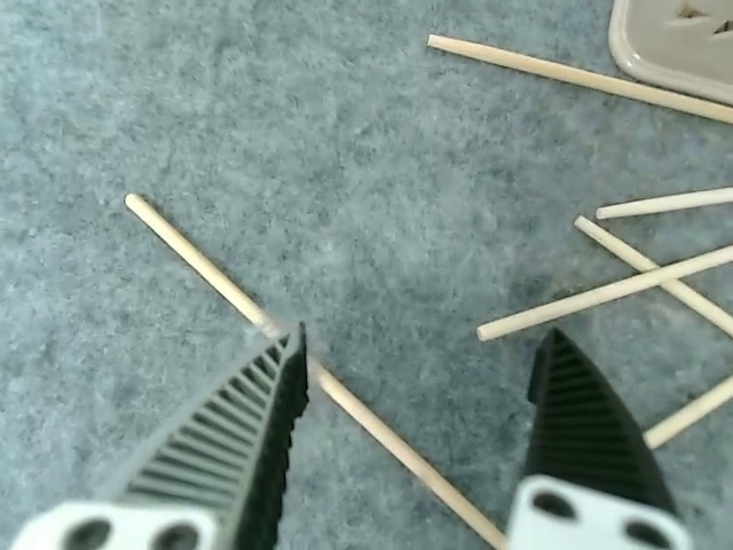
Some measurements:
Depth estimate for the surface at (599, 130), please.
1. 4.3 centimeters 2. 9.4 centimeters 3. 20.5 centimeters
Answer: 3
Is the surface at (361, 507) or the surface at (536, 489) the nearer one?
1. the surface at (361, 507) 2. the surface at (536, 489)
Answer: 2
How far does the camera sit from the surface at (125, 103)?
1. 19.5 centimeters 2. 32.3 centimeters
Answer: 1
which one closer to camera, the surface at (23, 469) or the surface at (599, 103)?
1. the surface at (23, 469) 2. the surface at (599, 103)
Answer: 1
